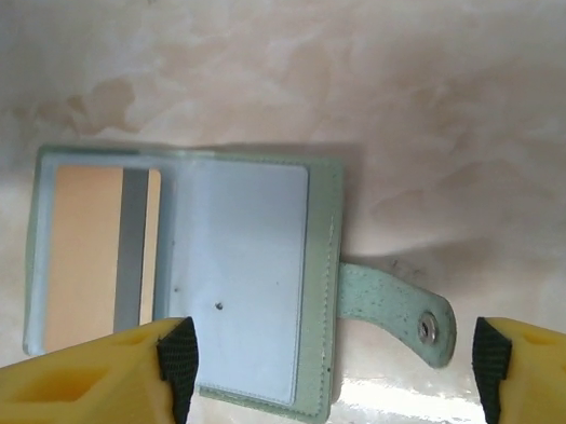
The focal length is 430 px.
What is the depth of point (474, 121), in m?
0.161
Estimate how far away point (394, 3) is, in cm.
17.0
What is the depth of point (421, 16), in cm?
16.7
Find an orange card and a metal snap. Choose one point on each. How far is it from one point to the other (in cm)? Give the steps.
Orange card: at (85, 240), depth ≈ 19.4 cm
Metal snap: at (429, 325), depth ≈ 14.6 cm
Gap across the image ≈ 14.9 cm
Depth gap = 19.4 - 14.6 = 4.8 cm
Distance = sqrt(gap across the image^2 + depth gap^2) = sqrt(14.9^2 + 4.8^2) = 15.7 cm
